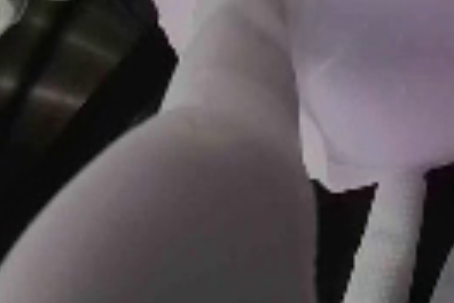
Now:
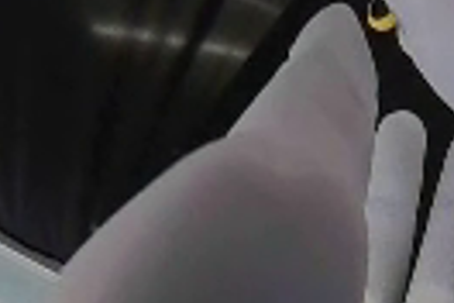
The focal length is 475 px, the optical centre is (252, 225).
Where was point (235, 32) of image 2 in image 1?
[69, 78]
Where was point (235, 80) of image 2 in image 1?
[66, 131]
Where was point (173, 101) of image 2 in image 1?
out of view
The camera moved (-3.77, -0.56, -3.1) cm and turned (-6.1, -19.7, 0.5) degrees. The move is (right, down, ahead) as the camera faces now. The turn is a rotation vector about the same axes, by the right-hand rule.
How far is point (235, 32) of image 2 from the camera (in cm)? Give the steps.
In image 1: (69, 78)
Lens distortion: too large to triangulate
Depth by eye ≈ 136.3 cm
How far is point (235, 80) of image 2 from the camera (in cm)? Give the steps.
In image 1: (66, 131)
Lens distortion: too large to triangulate
Depth by eye ≈ 144.5 cm
